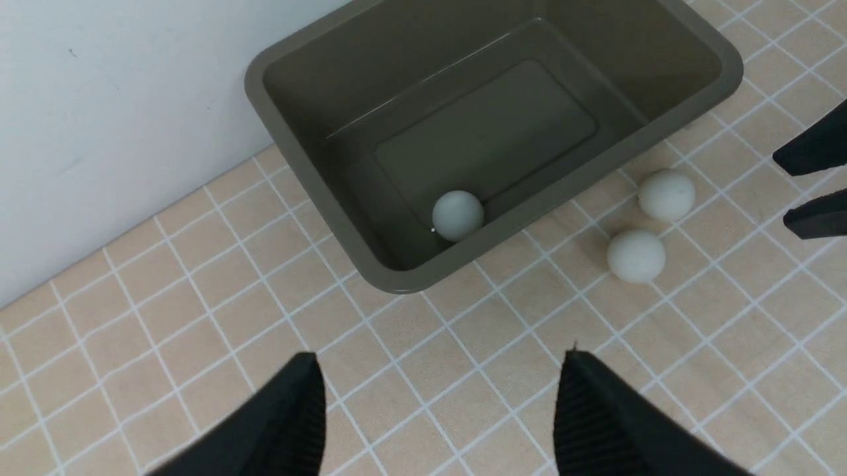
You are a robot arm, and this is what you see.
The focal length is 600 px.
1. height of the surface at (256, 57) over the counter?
around 9.1 cm
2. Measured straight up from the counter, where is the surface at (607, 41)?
around 3.5 cm
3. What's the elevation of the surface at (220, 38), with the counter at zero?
around 12.2 cm
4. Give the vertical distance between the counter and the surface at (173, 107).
around 8.7 cm
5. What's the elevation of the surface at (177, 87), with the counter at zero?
around 10.2 cm
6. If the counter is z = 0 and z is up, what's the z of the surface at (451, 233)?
around 2.2 cm
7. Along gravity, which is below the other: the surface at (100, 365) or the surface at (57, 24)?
the surface at (100, 365)
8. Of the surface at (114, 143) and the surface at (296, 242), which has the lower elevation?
the surface at (296, 242)
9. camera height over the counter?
around 43.5 cm
